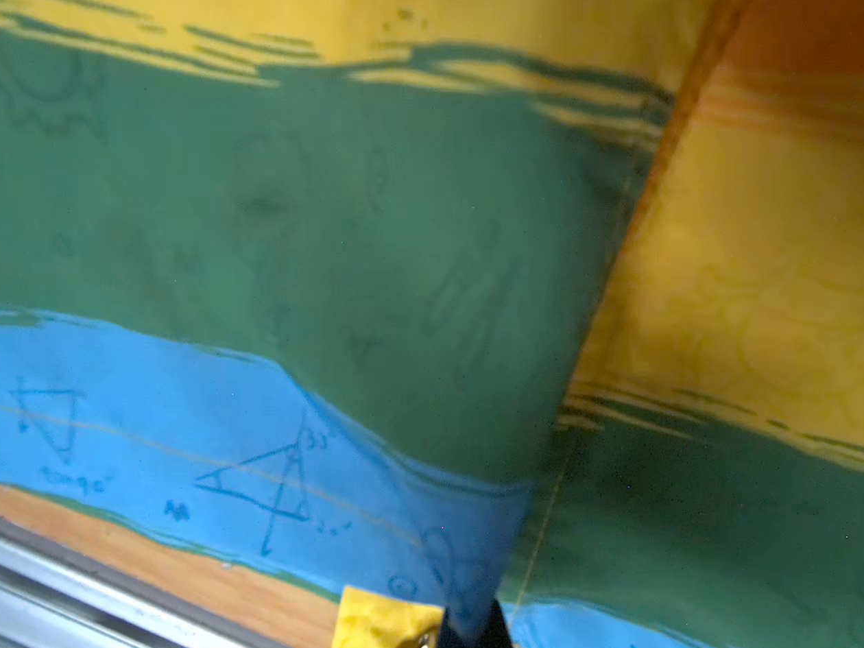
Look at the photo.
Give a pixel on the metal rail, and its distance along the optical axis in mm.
(7, 633), 143 mm
